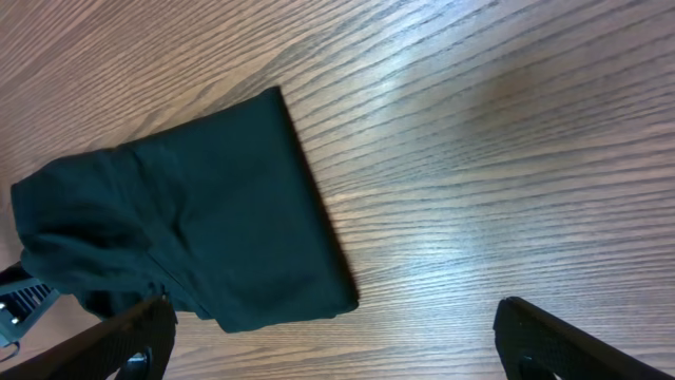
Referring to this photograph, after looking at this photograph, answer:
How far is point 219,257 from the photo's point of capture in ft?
1.130

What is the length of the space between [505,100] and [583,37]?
0.162 feet

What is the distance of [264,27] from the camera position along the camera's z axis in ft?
0.817

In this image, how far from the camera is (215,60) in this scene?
27.3 cm

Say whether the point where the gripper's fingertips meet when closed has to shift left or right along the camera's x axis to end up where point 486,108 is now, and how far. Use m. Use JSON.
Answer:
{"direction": "right", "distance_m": 0.098}

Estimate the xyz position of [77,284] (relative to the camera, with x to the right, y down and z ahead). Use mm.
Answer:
(-310, 116, 409)

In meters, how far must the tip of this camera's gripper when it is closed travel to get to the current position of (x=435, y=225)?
0.186

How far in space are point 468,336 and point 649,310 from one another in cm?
12.5

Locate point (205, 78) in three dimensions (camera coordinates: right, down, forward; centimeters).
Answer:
(-10.7, -9.1, 28.3)

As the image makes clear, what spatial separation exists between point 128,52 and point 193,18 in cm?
8.1

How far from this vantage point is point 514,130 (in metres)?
0.219

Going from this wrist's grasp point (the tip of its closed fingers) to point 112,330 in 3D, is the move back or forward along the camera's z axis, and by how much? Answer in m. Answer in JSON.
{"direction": "back", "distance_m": 0.025}

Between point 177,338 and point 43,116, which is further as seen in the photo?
point 177,338

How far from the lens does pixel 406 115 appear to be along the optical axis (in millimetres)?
238

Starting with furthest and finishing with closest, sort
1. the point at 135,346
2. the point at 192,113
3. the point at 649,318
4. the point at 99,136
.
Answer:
the point at 99,136, the point at 192,113, the point at 649,318, the point at 135,346

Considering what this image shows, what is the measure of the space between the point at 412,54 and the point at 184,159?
0.720 feet

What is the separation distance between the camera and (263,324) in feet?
1.201

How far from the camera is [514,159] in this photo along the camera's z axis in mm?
226

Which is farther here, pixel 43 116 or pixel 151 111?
pixel 43 116

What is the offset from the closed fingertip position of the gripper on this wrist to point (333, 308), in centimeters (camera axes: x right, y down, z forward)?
(0.0, 7.8, 22.6)

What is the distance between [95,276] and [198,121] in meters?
0.252

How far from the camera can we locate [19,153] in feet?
1.368

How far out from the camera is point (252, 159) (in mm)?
291

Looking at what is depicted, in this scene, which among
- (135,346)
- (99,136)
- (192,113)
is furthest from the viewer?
(99,136)

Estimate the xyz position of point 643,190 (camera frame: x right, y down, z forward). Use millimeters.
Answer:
(189, 1, 207)

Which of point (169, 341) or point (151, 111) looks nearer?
point (169, 341)

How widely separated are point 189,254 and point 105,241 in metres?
0.113
